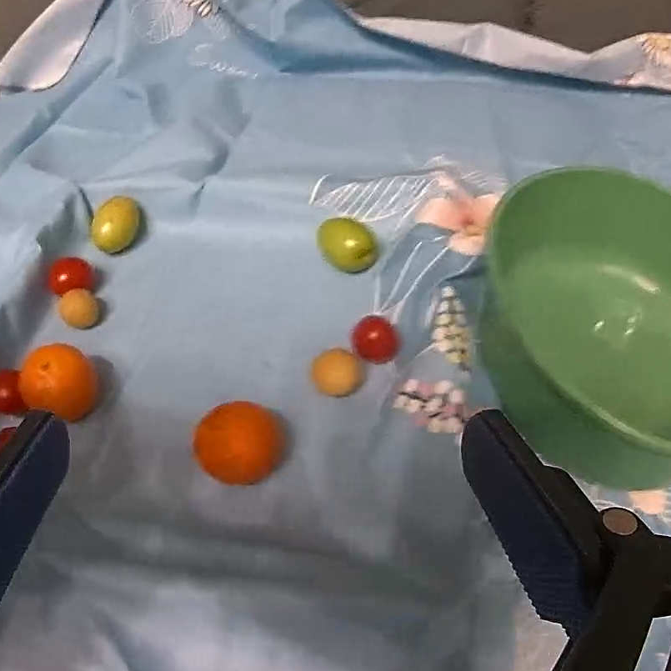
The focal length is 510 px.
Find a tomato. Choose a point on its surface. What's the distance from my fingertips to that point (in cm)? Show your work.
Where the fingertips would meet: pixel (270, 412), depth ≈ 12.9 cm
Tomato: pixel (375, 339), depth ≈ 28.1 cm
Ahead = object depth − fingertip depth = 28.1 − 12.9 = 15.2 cm
Right of the fingertips ≈ 6.0 cm
Down from the fingertips ≈ 0.2 cm
Total distance = √(ahead² + right² + down²) = √(15.2² + 6.0² + 0.2²) = 16.3 cm
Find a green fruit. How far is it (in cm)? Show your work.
Position in the image: (346, 243)
Edge pixels: (317, 245), (379, 245)
Size in pixels = 379 − 317 = 62 px
Real size ≈ 4.2 cm
Depth = focal length × real size ÷ size in pixels = 510 × 4.2 ÷ 62 = 34.5 cm
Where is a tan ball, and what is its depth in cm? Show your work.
Position in the image: (336, 371)
Edge pixels: (314, 384), (361, 360)
Size in pixels = √((361 − 314)² + (384 − 360)²) = 53 px
Real size ≈ 2.8 cm
Depth = focal length × real size ÷ size in pixels = 510 × 2.8 ÷ 53 = 26.9 cm
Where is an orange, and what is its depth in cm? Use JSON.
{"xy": [237, 442], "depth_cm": 23.1}
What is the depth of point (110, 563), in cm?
20.8
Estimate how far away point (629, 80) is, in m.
0.47
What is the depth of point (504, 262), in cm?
29.4
